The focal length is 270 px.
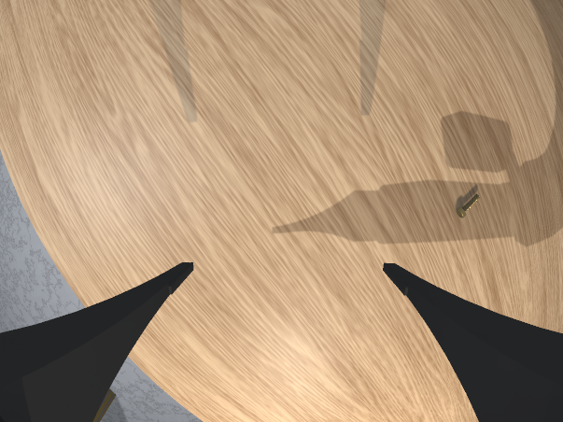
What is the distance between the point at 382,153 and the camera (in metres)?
0.184

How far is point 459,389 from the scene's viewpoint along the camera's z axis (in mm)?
240

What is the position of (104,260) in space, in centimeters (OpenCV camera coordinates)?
(-16.1, 4.5, 20.2)

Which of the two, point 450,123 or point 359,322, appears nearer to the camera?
point 450,123

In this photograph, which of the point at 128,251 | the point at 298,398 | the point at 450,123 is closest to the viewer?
the point at 450,123

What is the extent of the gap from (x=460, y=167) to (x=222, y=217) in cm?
19.7

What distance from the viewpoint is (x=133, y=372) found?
1.367 meters

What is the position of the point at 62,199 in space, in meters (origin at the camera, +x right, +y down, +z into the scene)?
(-0.205, -0.012, 0.191)

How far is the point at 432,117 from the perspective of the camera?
17.8cm

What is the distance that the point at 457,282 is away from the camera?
206mm

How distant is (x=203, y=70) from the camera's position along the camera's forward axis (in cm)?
17.2

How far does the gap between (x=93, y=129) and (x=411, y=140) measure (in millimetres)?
257

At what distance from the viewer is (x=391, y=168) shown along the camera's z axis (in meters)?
0.186

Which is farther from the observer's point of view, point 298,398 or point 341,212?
point 298,398

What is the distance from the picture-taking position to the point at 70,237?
19.8 centimetres

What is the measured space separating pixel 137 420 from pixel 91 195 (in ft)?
7.929

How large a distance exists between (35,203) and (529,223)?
0.515 metres
